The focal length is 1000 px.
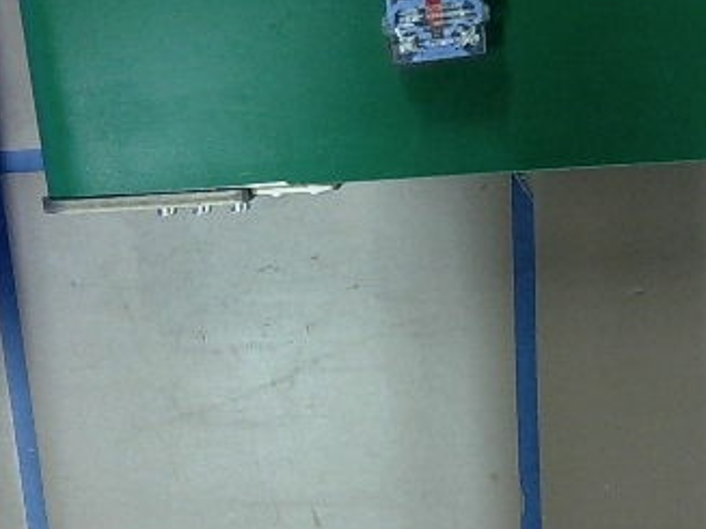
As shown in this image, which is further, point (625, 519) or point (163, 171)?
point (625, 519)

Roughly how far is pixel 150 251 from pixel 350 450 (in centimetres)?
13.3

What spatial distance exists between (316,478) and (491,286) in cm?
12.7

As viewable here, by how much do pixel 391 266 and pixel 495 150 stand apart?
0.11m

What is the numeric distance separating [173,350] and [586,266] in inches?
7.76

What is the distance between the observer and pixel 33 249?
478 mm

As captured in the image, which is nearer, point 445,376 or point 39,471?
point 445,376

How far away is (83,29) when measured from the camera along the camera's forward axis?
1.251 feet

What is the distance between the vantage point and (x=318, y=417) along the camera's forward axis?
48.3 centimetres

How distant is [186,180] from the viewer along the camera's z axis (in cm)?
38.9

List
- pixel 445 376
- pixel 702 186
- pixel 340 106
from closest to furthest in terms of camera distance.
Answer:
1. pixel 340 106
2. pixel 702 186
3. pixel 445 376

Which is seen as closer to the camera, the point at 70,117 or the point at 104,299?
the point at 70,117

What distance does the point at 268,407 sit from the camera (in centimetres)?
48.4

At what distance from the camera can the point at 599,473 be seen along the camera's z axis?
475 millimetres

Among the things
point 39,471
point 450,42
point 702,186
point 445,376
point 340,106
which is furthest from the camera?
point 39,471

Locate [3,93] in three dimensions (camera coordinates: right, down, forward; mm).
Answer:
(-154, -76, 462)

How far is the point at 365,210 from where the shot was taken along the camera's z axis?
1.504 feet

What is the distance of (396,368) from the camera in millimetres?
473

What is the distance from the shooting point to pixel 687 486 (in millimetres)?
472

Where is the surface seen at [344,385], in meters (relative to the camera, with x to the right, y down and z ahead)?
(-0.004, 0.057, 0.478)

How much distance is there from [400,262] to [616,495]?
0.510 feet

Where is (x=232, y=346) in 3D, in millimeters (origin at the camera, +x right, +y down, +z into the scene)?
(-56, 39, 479)
